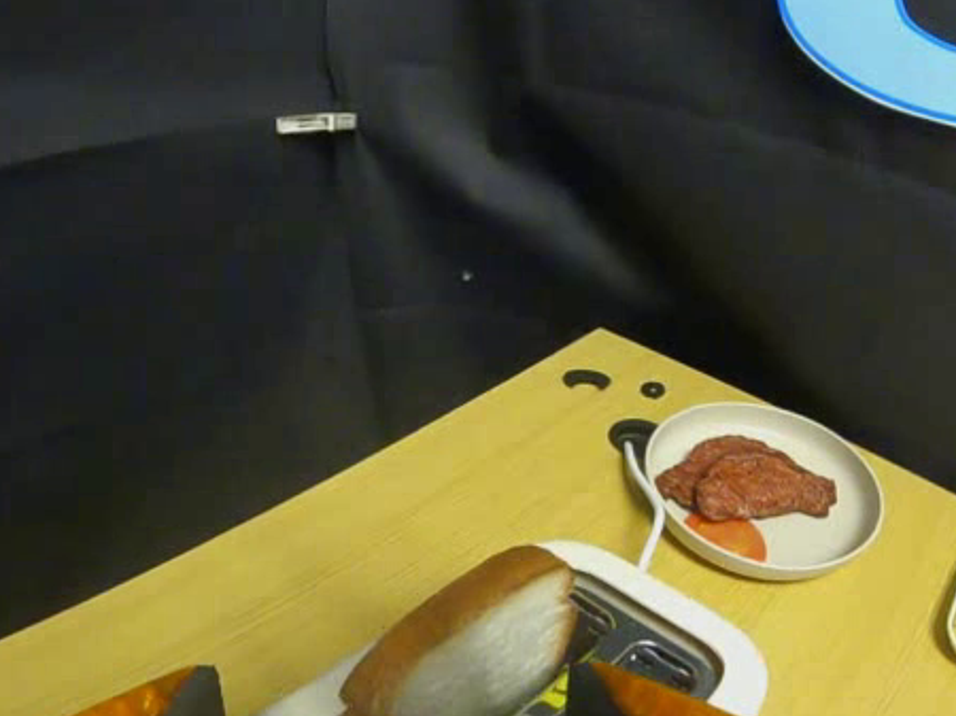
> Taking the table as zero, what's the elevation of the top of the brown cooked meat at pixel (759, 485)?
3.1 cm
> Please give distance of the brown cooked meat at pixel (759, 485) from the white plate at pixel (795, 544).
6.3 cm
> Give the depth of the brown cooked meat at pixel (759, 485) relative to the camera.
50.2 cm
